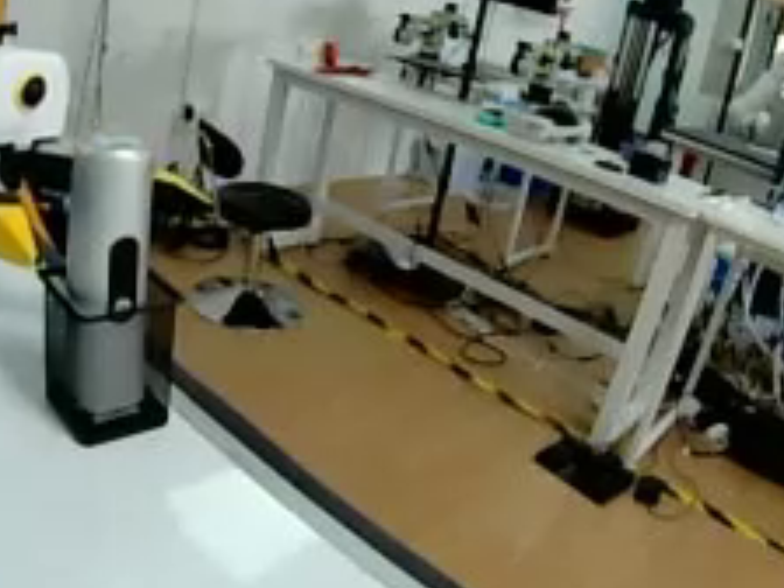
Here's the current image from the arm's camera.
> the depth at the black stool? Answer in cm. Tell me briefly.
Measured from the camera, the black stool is 213.9cm away.
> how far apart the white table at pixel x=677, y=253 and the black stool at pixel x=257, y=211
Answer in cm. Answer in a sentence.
distance from the white table at pixel x=677, y=253 to the black stool at pixel x=257, y=211 is roughly 117.9cm
